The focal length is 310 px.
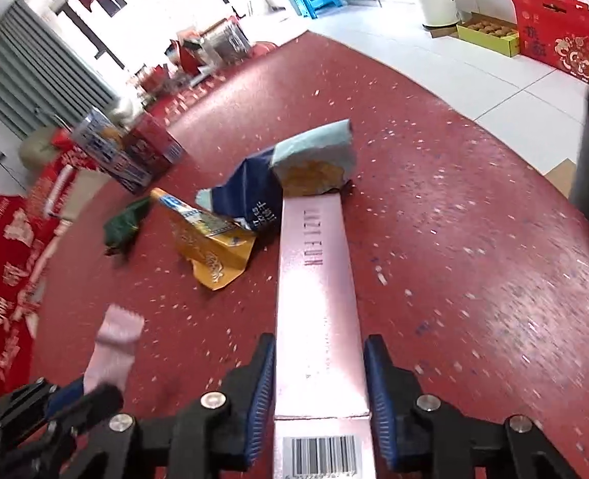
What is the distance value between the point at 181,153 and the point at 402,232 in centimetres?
34.3

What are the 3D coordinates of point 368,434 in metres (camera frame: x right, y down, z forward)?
(0.021, 0.057, 0.078)

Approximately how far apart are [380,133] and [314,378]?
0.655 feet

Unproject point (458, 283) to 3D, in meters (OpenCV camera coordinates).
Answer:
(0.083, 0.021, 0.144)

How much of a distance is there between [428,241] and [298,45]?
44.4 centimetres

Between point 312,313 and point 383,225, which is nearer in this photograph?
point 312,313

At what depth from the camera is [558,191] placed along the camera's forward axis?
0.448 ft

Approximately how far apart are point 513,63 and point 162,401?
5.053 feet

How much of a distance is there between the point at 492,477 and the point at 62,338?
0.497 metres

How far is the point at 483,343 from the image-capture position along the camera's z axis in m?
0.122

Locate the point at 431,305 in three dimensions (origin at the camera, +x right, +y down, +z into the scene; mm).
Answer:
(69, 33, 145)

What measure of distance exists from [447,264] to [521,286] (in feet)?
0.140

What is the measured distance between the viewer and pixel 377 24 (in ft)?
5.608

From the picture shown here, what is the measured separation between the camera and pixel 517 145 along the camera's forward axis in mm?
756

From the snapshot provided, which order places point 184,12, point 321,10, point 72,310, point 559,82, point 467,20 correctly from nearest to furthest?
point 72,310, point 559,82, point 467,20, point 321,10, point 184,12

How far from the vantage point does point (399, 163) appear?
0.208 metres

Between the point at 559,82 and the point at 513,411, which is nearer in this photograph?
the point at 513,411

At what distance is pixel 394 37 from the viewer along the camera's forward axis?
1498 millimetres

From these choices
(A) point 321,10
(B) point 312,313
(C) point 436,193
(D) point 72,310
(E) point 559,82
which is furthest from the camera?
(A) point 321,10

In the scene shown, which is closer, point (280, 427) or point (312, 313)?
point (280, 427)

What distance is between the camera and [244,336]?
0.191 m

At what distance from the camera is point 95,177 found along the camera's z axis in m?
1.214

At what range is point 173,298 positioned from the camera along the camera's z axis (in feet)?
0.812
